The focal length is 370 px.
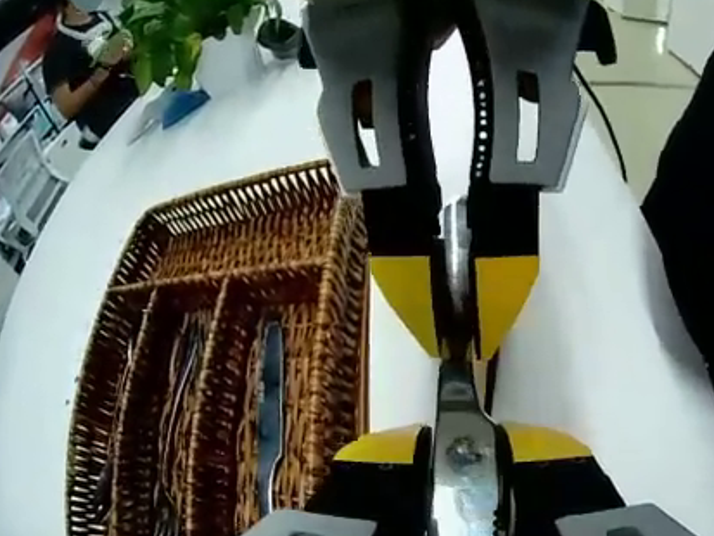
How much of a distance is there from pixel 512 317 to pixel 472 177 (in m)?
0.049

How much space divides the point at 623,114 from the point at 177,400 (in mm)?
1898

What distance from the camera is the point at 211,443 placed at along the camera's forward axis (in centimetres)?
20.4

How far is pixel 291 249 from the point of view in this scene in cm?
30.1

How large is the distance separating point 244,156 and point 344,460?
1.404 ft

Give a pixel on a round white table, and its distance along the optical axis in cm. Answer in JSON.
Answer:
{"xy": [286, 123], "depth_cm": 46.0}

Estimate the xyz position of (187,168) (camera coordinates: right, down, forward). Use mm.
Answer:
(-260, -143, 490)

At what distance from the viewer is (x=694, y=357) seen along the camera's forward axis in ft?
0.503

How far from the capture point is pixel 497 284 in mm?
111

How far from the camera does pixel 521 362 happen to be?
0.200 meters

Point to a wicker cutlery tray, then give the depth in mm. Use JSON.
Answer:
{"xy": [216, 382], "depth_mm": 223}

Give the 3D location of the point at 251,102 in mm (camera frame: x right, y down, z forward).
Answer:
(-191, -270, 555)

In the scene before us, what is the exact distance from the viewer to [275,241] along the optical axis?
0.313m

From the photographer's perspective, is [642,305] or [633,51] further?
[633,51]

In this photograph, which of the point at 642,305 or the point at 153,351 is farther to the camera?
the point at 153,351

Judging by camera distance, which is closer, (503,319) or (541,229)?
(503,319)

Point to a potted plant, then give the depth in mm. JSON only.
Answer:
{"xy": [197, 7], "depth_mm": 433}

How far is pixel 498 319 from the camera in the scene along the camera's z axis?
11.6 centimetres

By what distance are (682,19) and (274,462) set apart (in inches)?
115.37

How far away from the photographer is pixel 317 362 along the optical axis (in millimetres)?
184
